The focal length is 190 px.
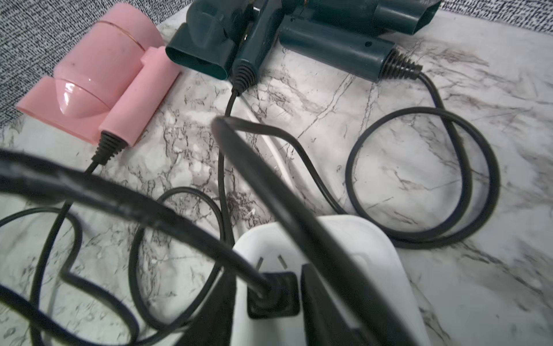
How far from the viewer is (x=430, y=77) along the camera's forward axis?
18.7cm

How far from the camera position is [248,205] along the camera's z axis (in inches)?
6.42

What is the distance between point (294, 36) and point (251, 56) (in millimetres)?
55

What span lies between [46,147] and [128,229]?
0.190 metres

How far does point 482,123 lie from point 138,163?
0.320 metres

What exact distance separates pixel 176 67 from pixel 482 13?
14.26 inches

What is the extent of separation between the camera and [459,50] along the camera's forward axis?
0.644 ft

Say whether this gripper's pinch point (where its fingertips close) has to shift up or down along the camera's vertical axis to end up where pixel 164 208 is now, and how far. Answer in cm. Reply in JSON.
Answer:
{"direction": "up", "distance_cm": 4.2}

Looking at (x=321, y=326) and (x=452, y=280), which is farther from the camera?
(x=452, y=280)

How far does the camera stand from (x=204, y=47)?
7.87 inches

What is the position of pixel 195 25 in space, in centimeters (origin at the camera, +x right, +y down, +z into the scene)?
(-7.8, -14.0, 20.4)

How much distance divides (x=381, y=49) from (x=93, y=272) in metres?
0.305

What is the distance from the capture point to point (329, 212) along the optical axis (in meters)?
0.149

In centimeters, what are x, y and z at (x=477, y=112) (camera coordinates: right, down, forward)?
(17.6, -4.4, 16.3)

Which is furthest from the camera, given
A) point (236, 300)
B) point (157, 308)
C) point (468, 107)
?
point (468, 107)

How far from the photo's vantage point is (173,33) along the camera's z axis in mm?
323

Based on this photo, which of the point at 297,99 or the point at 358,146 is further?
the point at 297,99

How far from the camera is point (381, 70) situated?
17.3 centimetres

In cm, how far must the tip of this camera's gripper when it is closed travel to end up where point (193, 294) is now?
7.8

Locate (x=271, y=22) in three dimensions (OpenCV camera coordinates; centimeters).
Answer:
(0.2, -16.4, 23.5)

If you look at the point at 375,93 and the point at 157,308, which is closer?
the point at 157,308

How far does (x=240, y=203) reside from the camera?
165 mm

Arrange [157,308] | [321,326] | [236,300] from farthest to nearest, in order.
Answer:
[157,308], [236,300], [321,326]

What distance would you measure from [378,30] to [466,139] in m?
0.117

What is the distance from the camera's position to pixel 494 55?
186 millimetres

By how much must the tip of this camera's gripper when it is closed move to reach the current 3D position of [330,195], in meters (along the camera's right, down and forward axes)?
(0.047, -0.031, 0.054)

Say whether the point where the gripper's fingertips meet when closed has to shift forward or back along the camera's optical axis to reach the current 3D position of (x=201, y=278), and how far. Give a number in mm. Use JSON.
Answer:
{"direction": "forward", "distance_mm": 48}
